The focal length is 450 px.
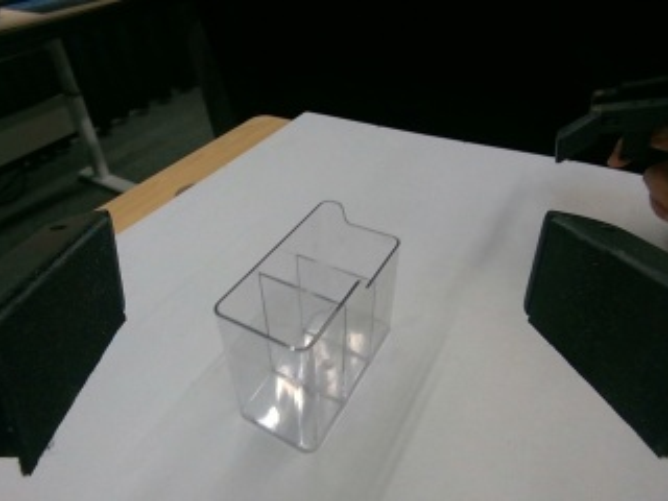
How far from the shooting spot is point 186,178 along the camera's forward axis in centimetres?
60.0

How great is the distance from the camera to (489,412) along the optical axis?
1.026 feet

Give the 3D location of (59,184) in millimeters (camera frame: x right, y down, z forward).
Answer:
(-1258, -302, 1963)

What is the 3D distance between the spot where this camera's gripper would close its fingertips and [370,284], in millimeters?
175

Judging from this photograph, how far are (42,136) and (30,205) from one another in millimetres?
356

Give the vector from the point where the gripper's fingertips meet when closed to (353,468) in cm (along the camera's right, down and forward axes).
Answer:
(1.2, 13.4, 17.1)

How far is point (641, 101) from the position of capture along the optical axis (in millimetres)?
364

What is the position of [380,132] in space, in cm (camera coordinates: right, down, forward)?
(6.5, -16.8, 65.6)

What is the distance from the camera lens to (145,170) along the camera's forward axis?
202.8 cm

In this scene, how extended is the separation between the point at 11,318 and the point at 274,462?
26.0 cm

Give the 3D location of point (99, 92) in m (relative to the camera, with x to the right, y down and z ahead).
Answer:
(-1.210, -0.814, 2.225)

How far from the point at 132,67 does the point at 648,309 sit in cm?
274.0

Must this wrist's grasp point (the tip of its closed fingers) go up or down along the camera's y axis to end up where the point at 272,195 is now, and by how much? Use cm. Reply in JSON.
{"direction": "up", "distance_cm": 6.8}

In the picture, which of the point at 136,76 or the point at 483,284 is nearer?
the point at 483,284

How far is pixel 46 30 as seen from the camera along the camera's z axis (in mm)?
1229

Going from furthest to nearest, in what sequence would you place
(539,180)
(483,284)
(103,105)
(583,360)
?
(103,105), (539,180), (483,284), (583,360)

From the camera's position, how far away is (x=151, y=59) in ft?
8.013

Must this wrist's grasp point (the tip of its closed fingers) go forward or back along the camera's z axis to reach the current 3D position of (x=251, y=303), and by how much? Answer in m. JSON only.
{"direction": "forward", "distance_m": 0.163}

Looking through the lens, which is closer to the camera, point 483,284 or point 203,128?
point 483,284

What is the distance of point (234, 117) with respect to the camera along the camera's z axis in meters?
1.565

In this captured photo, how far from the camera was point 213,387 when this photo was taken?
0.329 m

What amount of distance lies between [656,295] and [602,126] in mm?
344

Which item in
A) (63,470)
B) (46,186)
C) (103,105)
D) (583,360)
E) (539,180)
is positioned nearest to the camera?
(583,360)

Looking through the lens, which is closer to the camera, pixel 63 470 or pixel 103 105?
pixel 63 470

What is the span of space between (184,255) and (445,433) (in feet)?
0.950

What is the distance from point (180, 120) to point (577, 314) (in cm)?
268.3

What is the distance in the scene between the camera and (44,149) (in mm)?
1866
